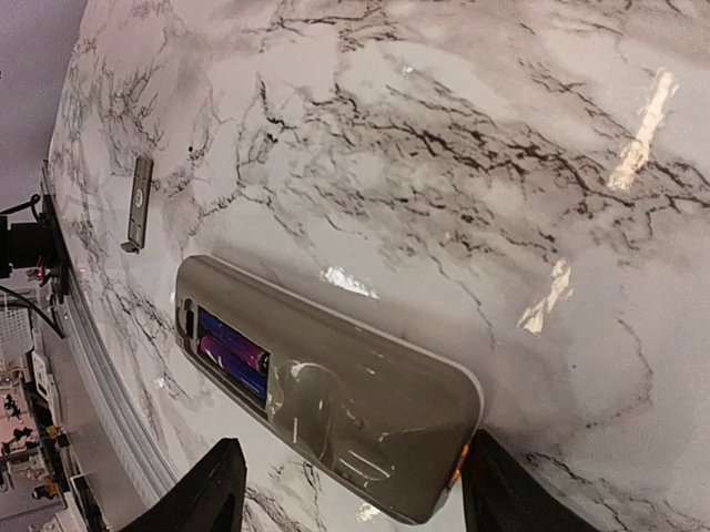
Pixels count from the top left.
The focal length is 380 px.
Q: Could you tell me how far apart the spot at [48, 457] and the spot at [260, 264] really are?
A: distance from the spot at [48, 457] to the spot at [260, 264] is roughly 129.0 in
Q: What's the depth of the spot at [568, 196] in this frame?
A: The spot at [568, 196] has a depth from the camera of 3.1 in.
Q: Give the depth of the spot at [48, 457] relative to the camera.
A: As far as I can tell, the spot at [48, 457] is 79.9 in from the camera.
